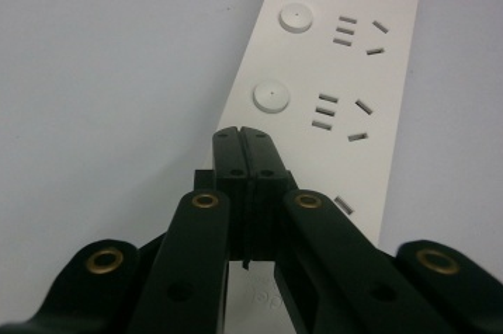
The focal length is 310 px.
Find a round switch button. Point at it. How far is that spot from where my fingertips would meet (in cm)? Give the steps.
Where the fingertips would meet: pixel (231, 155), depth ≈ 10.8 cm
Round switch button: pixel (270, 96), depth ≈ 12.5 cm
Forward = object depth - fingertip depth = 12.5 - 10.8 = 1.7 cm
Right of the fingertips ≈ 1.7 cm
Down from the fingertips ≈ -2.5 cm
Distance = √(forward² + right² + down²) = √(1.7² + 1.7² + (-2.5)²) = 3.5 cm
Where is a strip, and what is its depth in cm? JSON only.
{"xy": [329, 105], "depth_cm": 12.4}
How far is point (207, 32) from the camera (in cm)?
17.3
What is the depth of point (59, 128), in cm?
15.6
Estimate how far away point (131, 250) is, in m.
0.06
